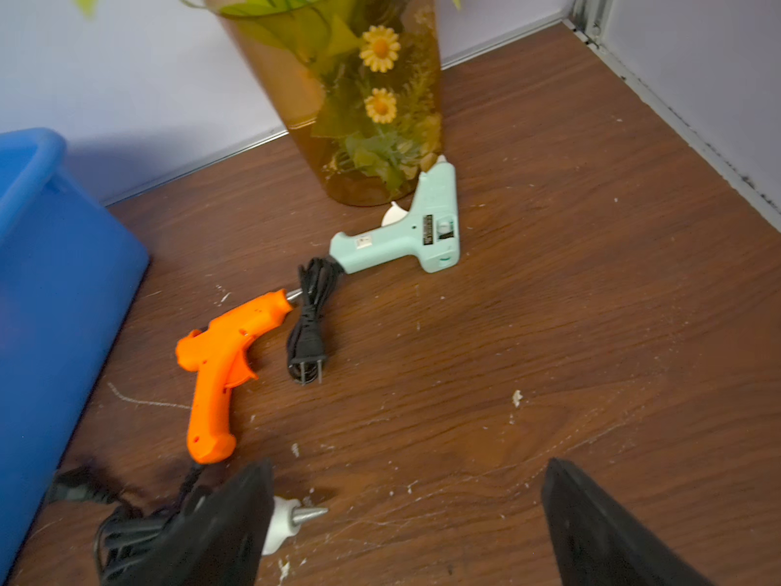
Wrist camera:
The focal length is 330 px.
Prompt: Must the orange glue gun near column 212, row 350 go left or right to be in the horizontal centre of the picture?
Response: right

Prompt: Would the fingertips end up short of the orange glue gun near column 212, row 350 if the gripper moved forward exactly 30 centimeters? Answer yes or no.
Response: No

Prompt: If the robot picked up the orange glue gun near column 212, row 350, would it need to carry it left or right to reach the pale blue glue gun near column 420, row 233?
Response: right

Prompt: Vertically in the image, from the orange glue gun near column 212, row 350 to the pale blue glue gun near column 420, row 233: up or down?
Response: up

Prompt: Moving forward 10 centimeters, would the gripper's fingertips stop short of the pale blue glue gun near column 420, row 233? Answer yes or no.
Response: Yes

